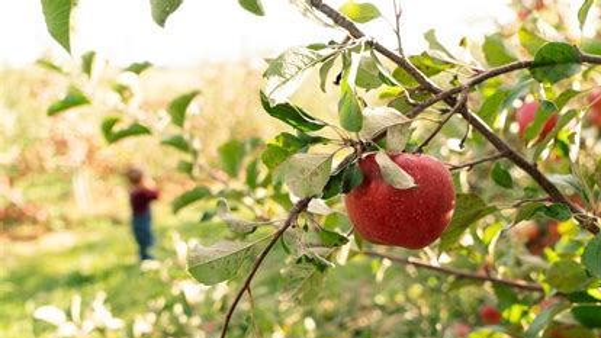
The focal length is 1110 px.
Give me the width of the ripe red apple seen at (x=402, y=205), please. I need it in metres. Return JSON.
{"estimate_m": 0.078}

